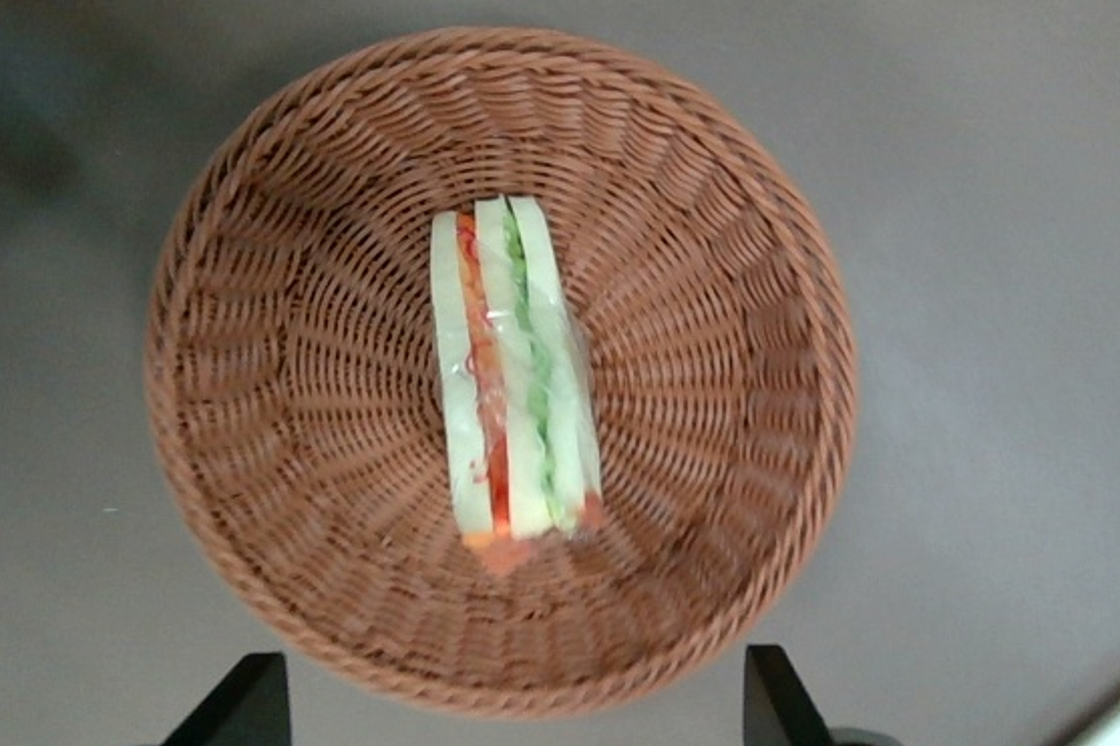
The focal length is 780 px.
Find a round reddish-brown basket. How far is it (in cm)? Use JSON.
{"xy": [286, 505], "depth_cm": 36.2}
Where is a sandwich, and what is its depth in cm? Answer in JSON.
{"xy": [515, 385], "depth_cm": 27.7}
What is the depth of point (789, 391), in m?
0.34
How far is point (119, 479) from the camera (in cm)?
38.2
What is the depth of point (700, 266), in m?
0.35
